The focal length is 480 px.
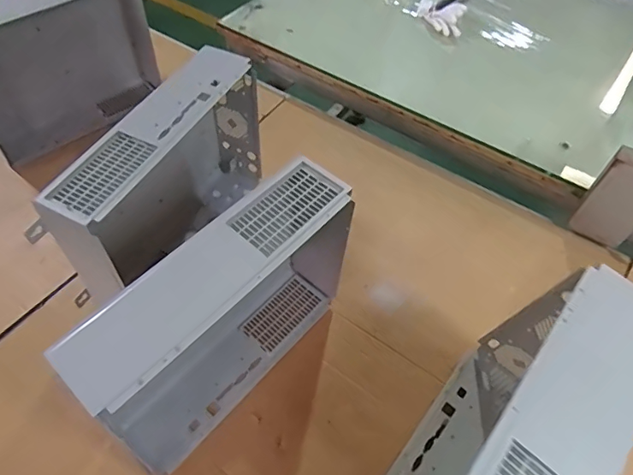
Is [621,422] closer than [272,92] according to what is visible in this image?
Yes

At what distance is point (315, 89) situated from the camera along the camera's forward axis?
1.19 metres

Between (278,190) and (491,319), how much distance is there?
481mm

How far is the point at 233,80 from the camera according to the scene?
0.82 m

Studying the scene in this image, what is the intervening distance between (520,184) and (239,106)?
0.64m

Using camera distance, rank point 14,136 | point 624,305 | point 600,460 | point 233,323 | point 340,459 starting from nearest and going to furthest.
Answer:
point 600,460 → point 624,305 → point 340,459 → point 233,323 → point 14,136

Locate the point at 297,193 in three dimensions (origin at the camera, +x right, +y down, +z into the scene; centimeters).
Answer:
(-2.8, -6.1, 66.3)

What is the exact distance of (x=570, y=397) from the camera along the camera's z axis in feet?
1.66

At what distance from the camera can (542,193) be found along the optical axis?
107.4 centimetres

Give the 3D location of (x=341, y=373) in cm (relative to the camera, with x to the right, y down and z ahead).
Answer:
(4.2, 23.5, 85.0)

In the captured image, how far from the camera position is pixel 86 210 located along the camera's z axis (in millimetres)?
626

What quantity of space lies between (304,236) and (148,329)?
0.23 meters

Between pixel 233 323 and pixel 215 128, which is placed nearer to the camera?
pixel 233 323

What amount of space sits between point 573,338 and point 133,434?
25.35 inches

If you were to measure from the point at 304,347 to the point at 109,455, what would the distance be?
1.163 feet

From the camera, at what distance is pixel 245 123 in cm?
100.5

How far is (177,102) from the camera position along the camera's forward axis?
766 millimetres

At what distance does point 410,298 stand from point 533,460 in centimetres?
46.4

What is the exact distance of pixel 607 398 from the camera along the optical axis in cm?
51.3

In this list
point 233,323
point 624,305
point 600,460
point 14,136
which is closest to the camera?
point 600,460

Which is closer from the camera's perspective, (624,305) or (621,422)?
(621,422)

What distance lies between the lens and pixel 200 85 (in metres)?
0.78

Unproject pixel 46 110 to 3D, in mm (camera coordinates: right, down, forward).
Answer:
(-669, -314, 1133)
